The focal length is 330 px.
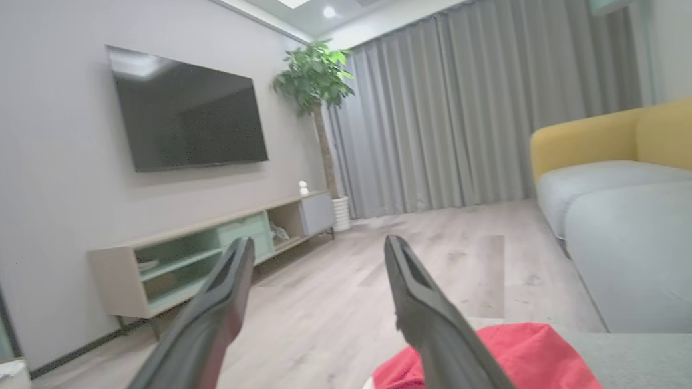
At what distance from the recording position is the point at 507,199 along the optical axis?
11.876ft

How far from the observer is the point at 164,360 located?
0.190ft

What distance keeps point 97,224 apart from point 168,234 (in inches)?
15.26

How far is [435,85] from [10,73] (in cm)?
357.0

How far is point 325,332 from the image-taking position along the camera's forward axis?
1350 millimetres

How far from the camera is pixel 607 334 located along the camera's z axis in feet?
1.44

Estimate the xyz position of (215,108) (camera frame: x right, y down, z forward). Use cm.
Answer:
(-99.1, -65.2, 243.8)

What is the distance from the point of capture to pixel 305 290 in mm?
1935

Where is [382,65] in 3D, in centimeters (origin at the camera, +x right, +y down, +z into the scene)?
(42.0, -152.0, 400.5)

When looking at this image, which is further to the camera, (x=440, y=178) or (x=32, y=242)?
(x=440, y=178)

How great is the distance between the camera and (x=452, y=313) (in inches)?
2.98

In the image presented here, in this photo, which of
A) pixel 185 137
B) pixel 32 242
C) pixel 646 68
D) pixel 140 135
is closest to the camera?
pixel 32 242

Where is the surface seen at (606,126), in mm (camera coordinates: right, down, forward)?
(1850, -485, 2440)

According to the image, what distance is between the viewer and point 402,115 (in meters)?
3.98

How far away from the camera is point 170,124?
206.7 cm

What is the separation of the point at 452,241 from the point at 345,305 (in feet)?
3.78

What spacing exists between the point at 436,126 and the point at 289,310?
2897 millimetres

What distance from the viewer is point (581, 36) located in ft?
10.55

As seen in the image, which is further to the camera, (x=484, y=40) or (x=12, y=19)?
(x=484, y=40)

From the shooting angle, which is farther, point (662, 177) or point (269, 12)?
point (269, 12)

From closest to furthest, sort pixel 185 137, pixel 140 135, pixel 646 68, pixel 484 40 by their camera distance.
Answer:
pixel 140 135
pixel 185 137
pixel 646 68
pixel 484 40

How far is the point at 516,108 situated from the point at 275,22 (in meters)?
2.63

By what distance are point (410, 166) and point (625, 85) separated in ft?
6.82
